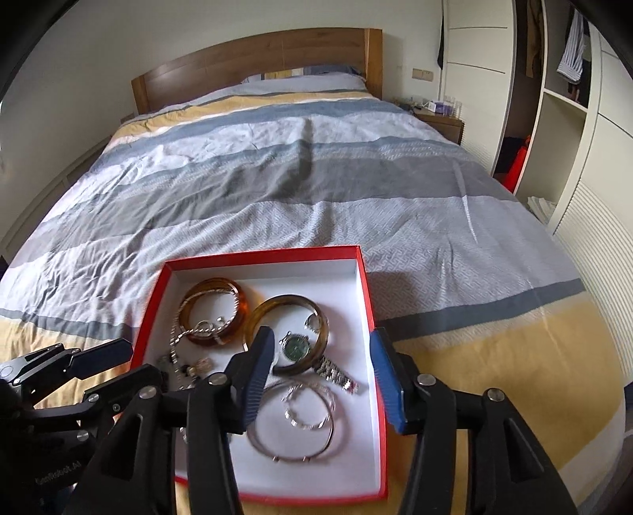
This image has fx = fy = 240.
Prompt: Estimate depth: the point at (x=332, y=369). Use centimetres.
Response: Around 18.5cm.

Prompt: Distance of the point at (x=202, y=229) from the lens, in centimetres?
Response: Around 30.6cm.

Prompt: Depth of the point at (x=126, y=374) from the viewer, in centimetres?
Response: Around 9.3cm.

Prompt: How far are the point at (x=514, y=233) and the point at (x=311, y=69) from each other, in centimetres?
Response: Around 156.1cm.

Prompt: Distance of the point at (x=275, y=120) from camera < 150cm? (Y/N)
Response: Y.

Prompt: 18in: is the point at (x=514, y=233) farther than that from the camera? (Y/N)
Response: N.

